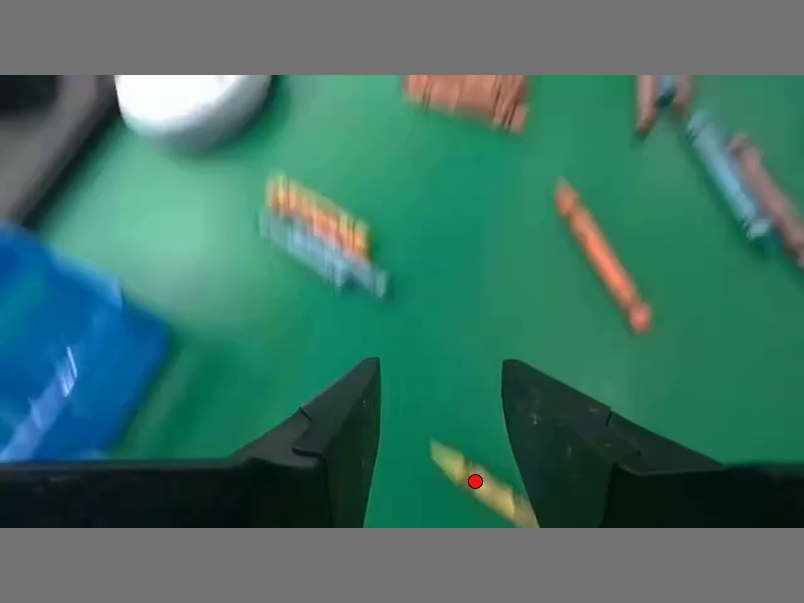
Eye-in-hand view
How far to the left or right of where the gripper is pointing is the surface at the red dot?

Should be 2.3cm to the right.

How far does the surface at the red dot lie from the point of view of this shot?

About 19.5cm from the camera.

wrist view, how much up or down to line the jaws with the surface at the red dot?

Target offset 9.1cm down.

